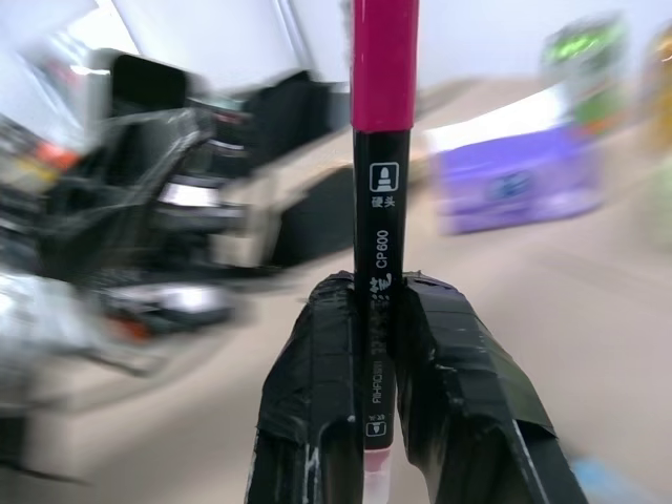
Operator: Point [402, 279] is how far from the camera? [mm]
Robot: roughly 86 mm
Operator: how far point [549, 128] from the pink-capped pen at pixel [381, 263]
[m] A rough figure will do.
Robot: roughly 0.32 m
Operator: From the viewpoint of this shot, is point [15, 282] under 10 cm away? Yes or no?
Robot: no
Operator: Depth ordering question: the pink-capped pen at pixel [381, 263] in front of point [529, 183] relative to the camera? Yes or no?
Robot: yes
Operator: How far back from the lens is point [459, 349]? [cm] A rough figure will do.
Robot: roughly 6 cm
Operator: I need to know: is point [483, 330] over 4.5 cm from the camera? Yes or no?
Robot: yes
